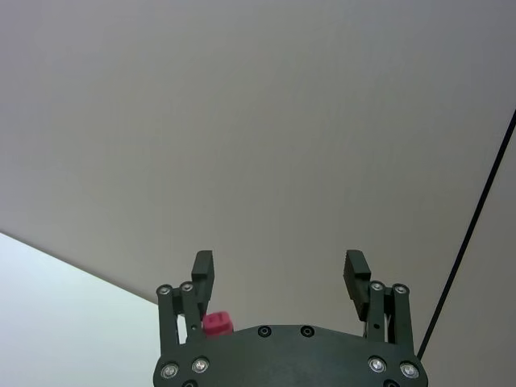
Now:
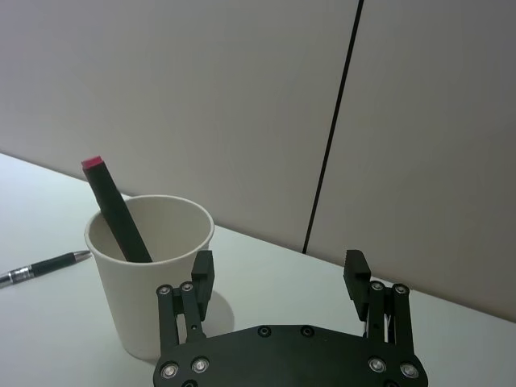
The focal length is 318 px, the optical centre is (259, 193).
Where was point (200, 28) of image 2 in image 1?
[297, 127]
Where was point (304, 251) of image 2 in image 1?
out of view
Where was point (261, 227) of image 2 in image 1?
hidden
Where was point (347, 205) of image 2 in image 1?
[468, 357]
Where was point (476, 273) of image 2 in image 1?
out of view
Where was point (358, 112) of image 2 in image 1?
[497, 245]
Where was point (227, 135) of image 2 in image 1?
[311, 252]
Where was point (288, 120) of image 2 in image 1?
[397, 244]
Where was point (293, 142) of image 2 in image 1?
[400, 270]
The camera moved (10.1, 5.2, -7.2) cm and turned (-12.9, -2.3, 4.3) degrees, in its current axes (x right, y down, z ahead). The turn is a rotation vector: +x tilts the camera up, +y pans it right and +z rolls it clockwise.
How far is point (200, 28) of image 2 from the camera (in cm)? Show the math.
In image 1: (297, 127)
Lens distortion: small
With the camera's turn undone = (297, 127) rotated by (12.9, 2.3, -4.3) degrees = (305, 43)
Shift in x = 305 - 200 = 105 px
Pixels from centre = 305 - 259 = 46 px
Depth = (focal length · move right - pixels from centre · move ahead) / shift = (318 · 10.1 - 46 · (-7.2)) / 105 = (3211.8 - (-331.2)) / 105 = 3543 / 105 = 33.7 cm
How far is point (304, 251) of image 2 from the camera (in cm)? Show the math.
In image 1: out of view, so can't triangulate
Estimated depth ≈ 41.1 cm
